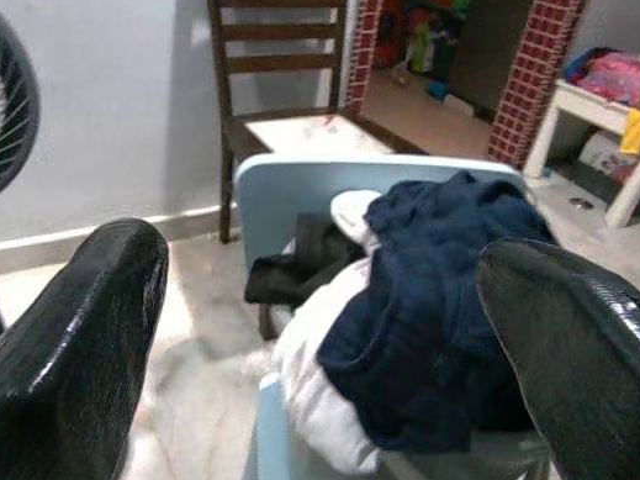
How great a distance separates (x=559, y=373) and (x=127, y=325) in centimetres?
6.8

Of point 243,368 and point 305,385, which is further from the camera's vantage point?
point 243,368

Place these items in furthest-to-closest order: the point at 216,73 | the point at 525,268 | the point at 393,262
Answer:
the point at 216,73
the point at 393,262
the point at 525,268

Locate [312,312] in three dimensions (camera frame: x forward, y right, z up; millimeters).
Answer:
(439, -7, -63)

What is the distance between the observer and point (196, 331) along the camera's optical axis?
1.270 metres

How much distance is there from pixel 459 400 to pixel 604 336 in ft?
0.892

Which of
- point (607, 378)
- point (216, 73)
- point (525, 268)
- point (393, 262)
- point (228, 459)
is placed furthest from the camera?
point (216, 73)

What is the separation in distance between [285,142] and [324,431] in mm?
912

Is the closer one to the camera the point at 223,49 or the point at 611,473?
the point at 611,473

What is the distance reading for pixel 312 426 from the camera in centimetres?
38.2

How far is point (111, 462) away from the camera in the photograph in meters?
0.075

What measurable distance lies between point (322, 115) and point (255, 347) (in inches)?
25.45

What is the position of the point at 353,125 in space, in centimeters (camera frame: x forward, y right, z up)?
(133.3, 8.6, 30.8)

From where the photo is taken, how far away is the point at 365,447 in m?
0.364

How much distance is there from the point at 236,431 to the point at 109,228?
1.056 metres

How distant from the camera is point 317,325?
41.6 cm

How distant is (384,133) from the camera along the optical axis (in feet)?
4.268

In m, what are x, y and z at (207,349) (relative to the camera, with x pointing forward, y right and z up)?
(1.226, -0.279, -0.270)

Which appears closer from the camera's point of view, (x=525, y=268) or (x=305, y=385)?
(x=525, y=268)

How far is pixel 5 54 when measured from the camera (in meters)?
0.523

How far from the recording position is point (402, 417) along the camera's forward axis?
0.326 m

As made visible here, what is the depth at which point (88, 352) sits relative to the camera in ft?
0.210
